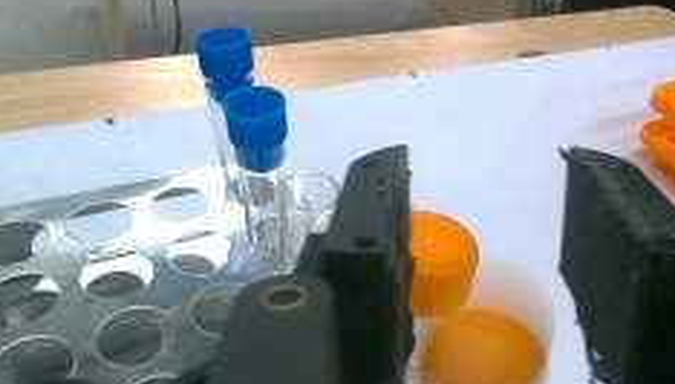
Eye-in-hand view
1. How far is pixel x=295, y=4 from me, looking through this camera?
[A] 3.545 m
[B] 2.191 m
B
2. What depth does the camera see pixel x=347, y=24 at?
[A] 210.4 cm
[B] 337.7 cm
A
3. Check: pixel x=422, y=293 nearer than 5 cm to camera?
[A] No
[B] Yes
A
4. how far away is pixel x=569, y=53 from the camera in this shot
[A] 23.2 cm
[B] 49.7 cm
B
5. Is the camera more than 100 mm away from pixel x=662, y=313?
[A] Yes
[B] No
B
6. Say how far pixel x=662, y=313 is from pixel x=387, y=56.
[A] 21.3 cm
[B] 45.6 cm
B
